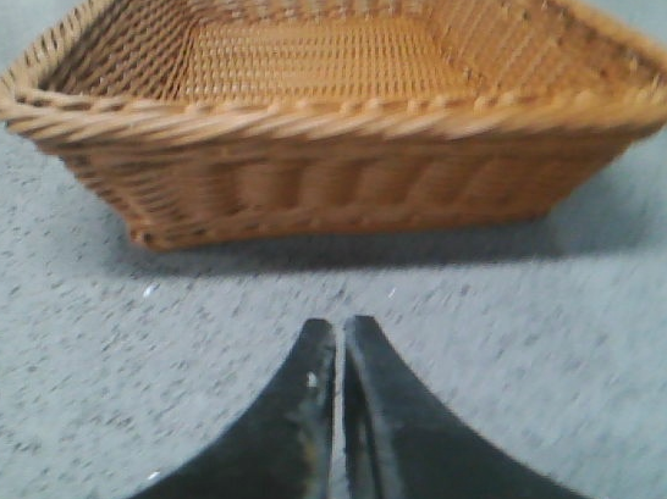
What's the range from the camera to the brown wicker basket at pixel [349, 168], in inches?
around 7.9 inches
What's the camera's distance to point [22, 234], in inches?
around 9.6 inches
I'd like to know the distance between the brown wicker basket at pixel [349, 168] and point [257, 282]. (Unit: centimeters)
around 5.5 centimeters
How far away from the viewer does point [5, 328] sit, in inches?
around 7.9 inches
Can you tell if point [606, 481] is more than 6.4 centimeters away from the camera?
yes
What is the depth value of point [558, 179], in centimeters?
around 22.2 centimeters
